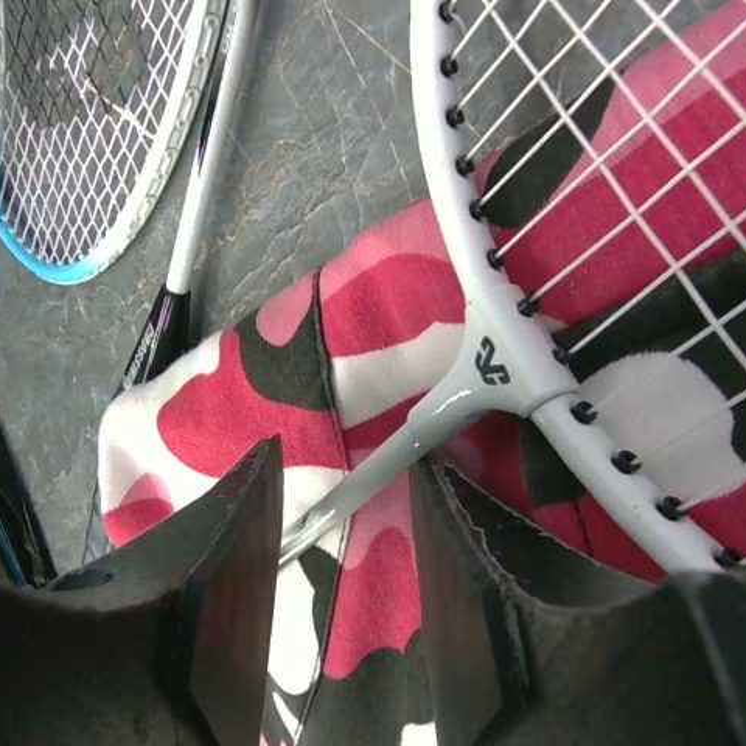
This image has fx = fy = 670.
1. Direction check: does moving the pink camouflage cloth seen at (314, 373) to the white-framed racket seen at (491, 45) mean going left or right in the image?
Right.
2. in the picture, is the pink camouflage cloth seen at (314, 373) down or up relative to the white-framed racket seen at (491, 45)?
Down.
